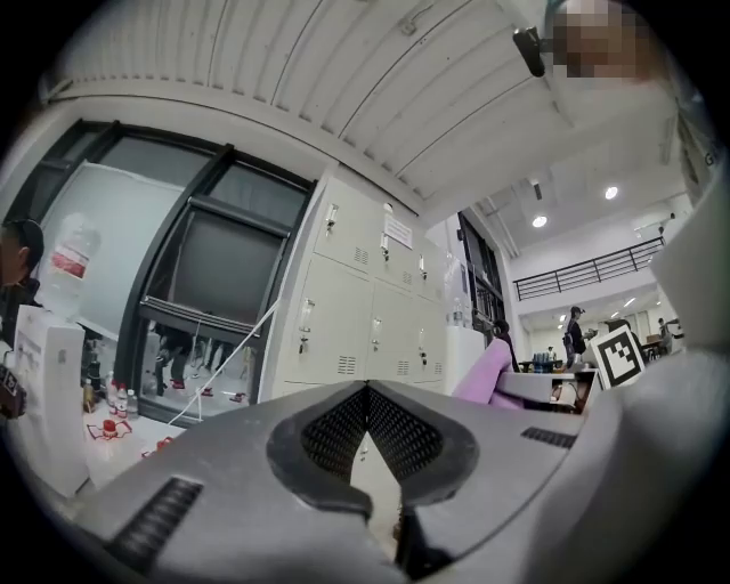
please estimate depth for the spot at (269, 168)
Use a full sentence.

In camera coordinates, the spot at (269, 168) has a depth of 53.0 in.

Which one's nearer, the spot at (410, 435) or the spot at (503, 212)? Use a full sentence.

Between the spot at (503, 212) and the spot at (410, 435), the nearer to the camera turns out to be the spot at (410, 435).

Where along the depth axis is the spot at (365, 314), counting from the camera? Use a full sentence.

The camera sees the spot at (365, 314) at a depth of 27.6 in.

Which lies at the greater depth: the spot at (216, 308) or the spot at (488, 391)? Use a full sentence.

Seen from the camera, of the spot at (216, 308) and the spot at (488, 391) the further one is the spot at (216, 308).

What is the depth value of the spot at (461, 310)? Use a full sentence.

The spot at (461, 310) has a depth from the camera of 46.0 in.

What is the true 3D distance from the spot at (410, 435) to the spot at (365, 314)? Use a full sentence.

Between the spot at (410, 435) and the spot at (365, 314), the distance is 24.9 in.

